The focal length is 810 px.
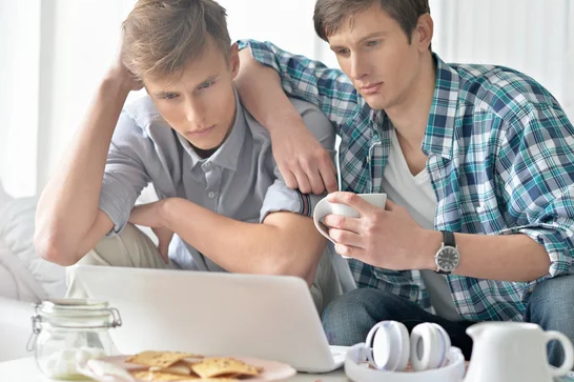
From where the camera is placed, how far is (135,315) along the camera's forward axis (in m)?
1.11

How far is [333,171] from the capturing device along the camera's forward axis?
1.63 m

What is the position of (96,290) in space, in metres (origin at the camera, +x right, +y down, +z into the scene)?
(-0.26, 0.14, 1.11)

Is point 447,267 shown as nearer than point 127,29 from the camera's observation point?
Yes

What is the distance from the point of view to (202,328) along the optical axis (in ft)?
3.52

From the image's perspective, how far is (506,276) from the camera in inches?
56.9

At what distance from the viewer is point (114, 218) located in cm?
165

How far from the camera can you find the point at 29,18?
3.18 m

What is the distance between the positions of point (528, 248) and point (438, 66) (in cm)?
45

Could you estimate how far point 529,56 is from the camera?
2837 millimetres

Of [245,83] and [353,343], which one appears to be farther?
[245,83]

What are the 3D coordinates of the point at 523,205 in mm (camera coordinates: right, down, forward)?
(440, 27, 1508)

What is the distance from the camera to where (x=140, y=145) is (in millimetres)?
1769

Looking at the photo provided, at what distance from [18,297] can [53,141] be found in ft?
3.78

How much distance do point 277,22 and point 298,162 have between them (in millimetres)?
1478

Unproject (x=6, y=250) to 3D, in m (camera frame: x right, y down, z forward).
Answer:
(-0.76, 0.16, 2.20)

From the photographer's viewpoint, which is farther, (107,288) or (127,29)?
(127,29)

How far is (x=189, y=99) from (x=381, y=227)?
50cm

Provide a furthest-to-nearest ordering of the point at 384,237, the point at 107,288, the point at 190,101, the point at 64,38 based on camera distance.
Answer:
the point at 64,38
the point at 190,101
the point at 384,237
the point at 107,288

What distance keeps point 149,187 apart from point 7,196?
1.66ft

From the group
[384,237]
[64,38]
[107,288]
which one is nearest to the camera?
[107,288]

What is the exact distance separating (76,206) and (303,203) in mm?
448

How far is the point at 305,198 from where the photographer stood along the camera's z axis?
1.62m
